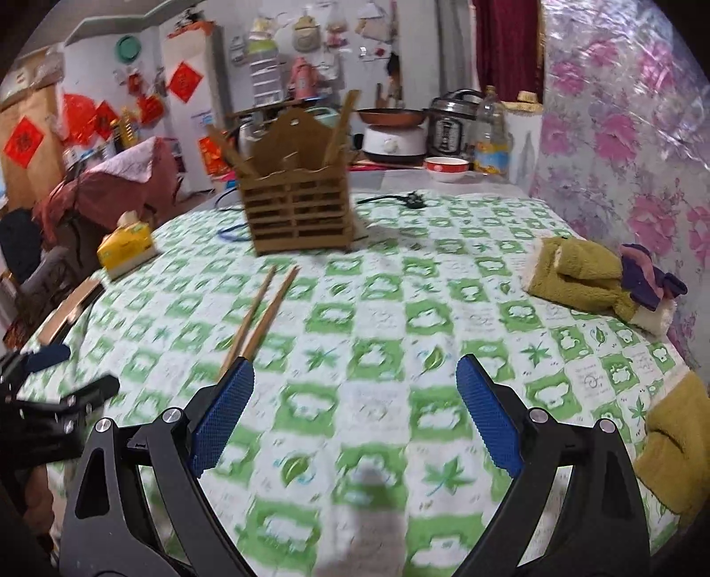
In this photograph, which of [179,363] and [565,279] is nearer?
[179,363]

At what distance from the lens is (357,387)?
0.619 ft

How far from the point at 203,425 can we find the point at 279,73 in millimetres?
2375

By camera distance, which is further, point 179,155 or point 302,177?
point 179,155

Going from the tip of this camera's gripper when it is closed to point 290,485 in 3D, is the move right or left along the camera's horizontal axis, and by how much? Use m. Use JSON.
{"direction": "left", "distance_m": 0.040}

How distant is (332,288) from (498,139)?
0.691 metres

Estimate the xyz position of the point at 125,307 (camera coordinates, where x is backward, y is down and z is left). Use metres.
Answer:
(-0.285, 0.033, 0.326)

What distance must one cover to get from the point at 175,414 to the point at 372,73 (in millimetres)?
2570

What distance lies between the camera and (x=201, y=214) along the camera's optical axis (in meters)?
0.626

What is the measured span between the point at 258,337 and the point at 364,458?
14.6cm

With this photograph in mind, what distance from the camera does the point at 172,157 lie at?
158.1cm

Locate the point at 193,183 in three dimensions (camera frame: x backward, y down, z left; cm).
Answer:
(-232.9, -104.4, 167.9)

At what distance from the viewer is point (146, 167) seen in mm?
1304

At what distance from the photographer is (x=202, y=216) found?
0.595 meters

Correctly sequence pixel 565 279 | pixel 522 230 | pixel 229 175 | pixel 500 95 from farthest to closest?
pixel 229 175 → pixel 500 95 → pixel 522 230 → pixel 565 279

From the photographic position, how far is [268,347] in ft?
0.750

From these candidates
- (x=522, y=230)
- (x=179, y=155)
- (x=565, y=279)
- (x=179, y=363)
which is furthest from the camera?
(x=179, y=155)

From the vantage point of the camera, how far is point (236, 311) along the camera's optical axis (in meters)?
0.273

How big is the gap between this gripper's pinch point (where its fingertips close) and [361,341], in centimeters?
9.8

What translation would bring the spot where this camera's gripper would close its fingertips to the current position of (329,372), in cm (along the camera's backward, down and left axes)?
(-7.3, 3.2, 2.1)

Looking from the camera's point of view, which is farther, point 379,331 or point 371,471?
point 379,331

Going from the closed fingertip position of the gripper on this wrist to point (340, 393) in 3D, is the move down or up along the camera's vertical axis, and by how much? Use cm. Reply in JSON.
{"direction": "down", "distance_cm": 4.2}

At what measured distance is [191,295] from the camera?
30.1 cm

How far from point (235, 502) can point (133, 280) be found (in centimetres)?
40.9

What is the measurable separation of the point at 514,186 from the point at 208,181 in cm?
263.1

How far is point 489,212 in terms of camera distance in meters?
0.457

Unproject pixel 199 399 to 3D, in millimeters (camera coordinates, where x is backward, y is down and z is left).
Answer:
(-76, 39, 53)
